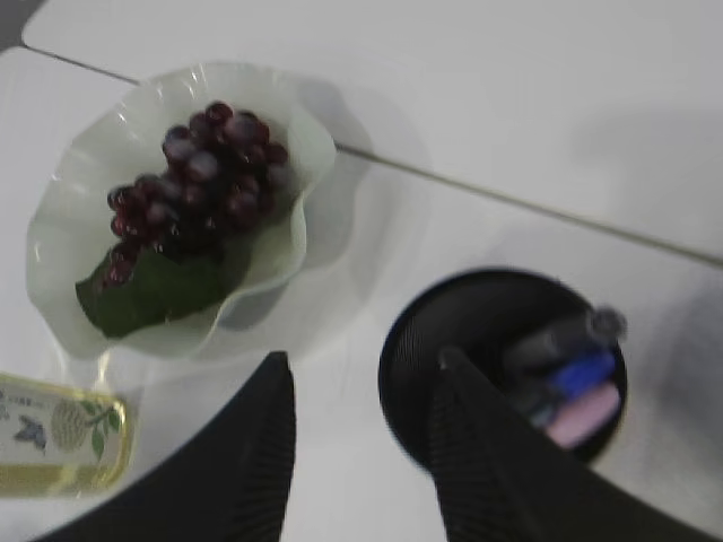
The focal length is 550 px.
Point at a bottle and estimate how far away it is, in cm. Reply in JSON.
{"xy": [63, 435], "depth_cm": 30.4}
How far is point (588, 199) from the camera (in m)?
0.309
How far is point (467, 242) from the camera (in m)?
0.324
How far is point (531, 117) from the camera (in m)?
0.343
